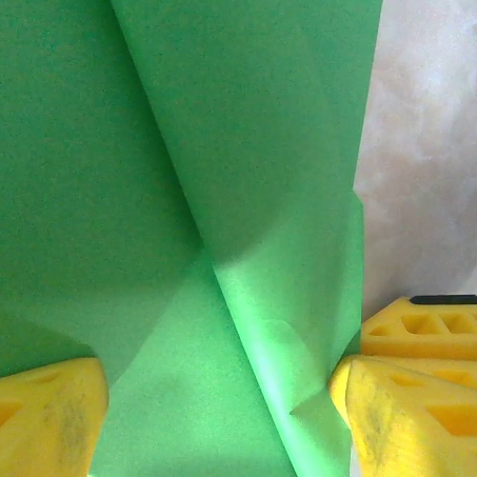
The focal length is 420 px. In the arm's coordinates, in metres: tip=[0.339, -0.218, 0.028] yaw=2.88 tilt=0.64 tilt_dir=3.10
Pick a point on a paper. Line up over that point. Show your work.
Paper: at (153, 182)
Spot straight below the gripper: (192, 351)
Error right in the image ≈ -0.008 m
Error up in the image ≈ 0.043 m
Image right, in the arm's axes = (cos(yaw), sin(yaw)) = (cos(2.88), sin(2.88)) = (-0.966, 0.259)
Image up, in the arm's axes = (-sin(yaw), cos(yaw)) = (-0.259, -0.966)
Move = error right · image right + error up · image up = -0.008 · (-0.966, 0.259) + 0.043 · (-0.259, -0.966) = (-0.003, -0.044) m
Target = tip + move = (0.339, -0.218) + (-0.003, -0.044) = (0.336, -0.262) m
Distance to move = √((-0.003)² + (-0.044)²) = 0.044 m
Lined up already (within 0.02 m)? 0.044 ≥ 0.02, so no
